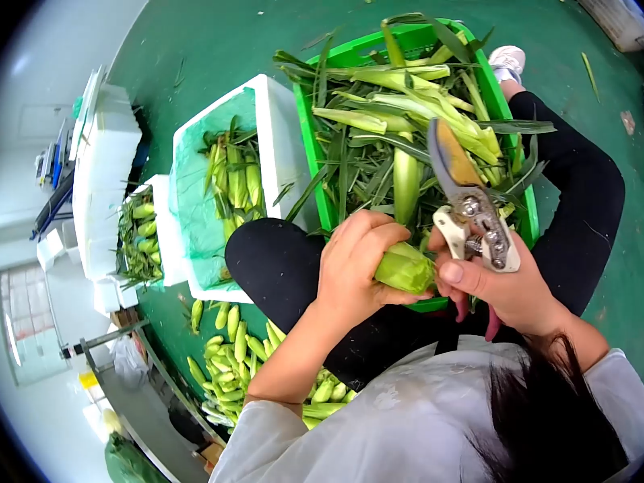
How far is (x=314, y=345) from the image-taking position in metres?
0.279

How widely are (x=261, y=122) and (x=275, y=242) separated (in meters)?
0.342

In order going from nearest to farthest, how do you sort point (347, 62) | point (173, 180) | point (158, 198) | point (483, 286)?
point (483, 286)
point (347, 62)
point (173, 180)
point (158, 198)

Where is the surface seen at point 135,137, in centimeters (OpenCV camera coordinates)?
(-122.3, -65.6, 115.1)

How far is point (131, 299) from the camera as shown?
1.734 meters

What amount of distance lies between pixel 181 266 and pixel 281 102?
634mm

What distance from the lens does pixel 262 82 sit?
518 millimetres

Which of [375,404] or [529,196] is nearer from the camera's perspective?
[375,404]

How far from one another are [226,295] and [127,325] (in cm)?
188.0

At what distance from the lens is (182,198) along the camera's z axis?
0.754 metres

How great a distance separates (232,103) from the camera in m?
0.593

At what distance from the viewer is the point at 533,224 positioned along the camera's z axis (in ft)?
1.072

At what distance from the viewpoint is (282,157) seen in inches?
22.76

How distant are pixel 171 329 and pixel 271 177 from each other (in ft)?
5.408

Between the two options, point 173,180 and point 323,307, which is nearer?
point 323,307

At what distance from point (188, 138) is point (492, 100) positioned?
878 mm

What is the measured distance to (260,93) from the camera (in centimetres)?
52.6

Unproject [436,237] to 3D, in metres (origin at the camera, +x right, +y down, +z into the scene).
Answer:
(0.090, -0.003, 0.179)

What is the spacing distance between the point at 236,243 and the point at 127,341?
7.603 feet

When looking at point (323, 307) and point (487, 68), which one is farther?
point (487, 68)

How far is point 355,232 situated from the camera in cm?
21.9

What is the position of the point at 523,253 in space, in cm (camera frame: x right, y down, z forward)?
(15.1, 1.0, 14.0)

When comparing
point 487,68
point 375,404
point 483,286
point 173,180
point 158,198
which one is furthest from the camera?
point 158,198
